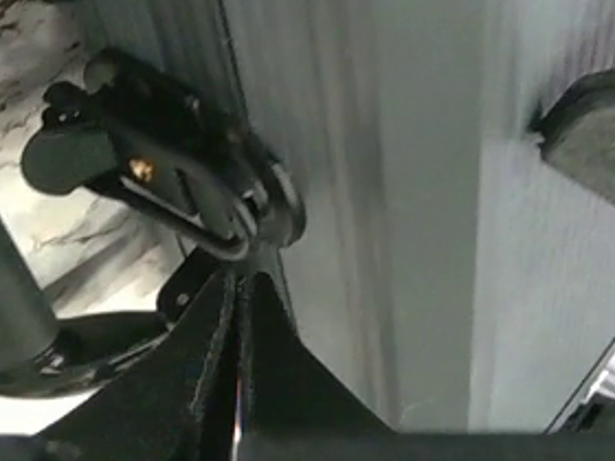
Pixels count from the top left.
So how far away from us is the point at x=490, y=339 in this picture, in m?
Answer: 0.18 m.
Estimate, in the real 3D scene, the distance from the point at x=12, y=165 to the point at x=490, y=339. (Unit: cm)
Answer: 11 cm.
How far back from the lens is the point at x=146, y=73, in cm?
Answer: 16 cm.
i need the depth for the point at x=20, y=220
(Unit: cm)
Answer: 20 cm.
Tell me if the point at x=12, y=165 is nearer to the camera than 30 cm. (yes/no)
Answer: Yes.
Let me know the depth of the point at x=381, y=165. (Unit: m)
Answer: 0.13 m.
